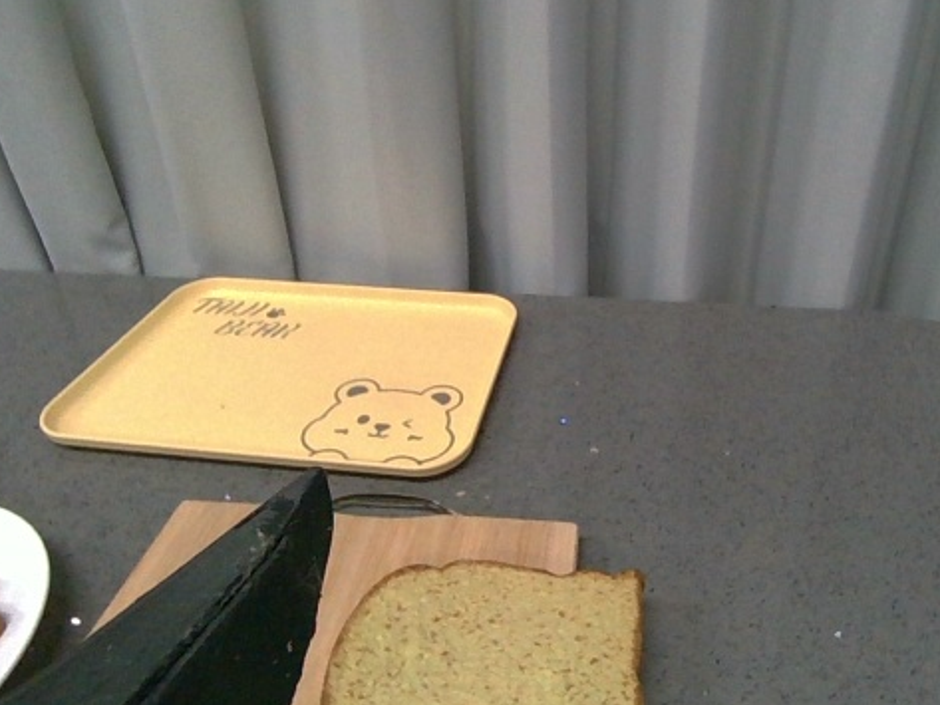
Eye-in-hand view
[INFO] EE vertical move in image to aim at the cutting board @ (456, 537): down
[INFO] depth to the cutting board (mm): 454
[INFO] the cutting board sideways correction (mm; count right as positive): -77
